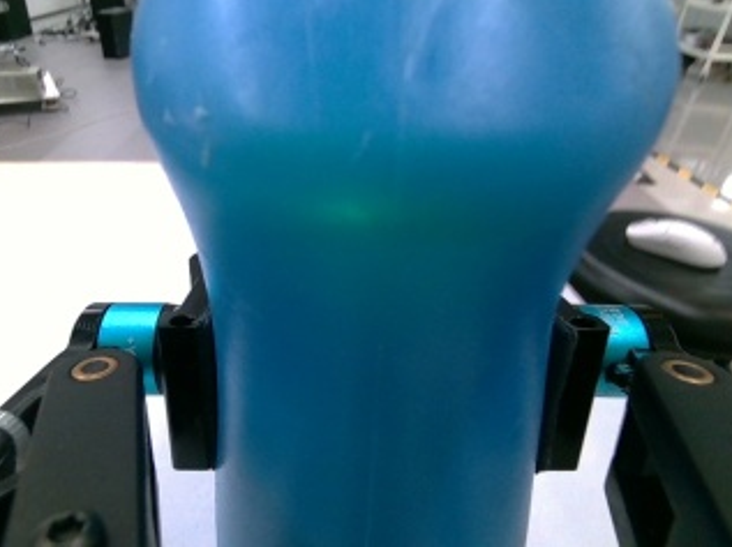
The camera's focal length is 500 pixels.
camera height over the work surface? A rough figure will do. The camera is at 16 centimeters.
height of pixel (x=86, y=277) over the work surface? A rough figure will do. It's 0 centimeters up.
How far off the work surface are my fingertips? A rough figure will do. The drop is 9 centimeters.
